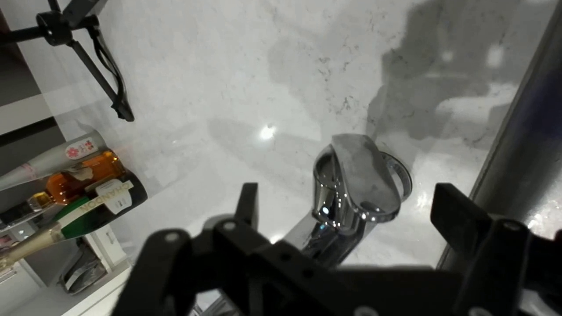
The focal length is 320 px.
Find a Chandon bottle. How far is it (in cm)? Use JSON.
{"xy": [120, 194], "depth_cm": 71.1}
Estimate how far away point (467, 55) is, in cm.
18.5
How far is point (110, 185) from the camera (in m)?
0.713
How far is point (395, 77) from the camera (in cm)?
22.0
